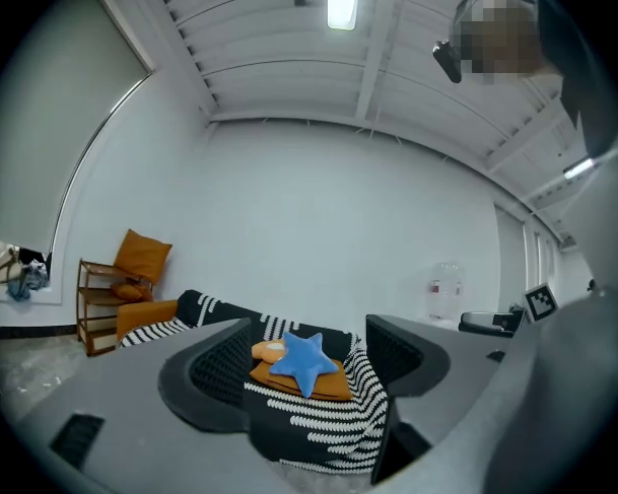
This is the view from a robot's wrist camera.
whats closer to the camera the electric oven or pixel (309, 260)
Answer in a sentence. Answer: I can't tell, because I don't see any electric oven.
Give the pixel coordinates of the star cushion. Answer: (304, 357)
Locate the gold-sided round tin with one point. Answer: There isn't a gold-sided round tin in this view.
